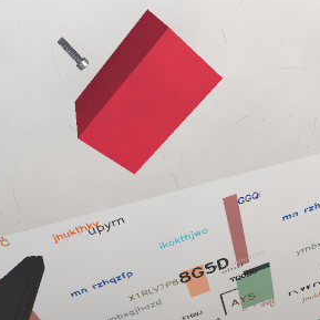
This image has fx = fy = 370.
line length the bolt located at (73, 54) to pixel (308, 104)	181 millimeters
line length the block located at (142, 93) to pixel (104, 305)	248 millimeters
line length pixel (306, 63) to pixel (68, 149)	183 millimeters
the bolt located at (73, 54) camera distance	226 millimeters
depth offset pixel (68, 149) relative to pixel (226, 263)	-106 millimeters
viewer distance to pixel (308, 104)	291 millimeters
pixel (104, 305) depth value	362 millimeters
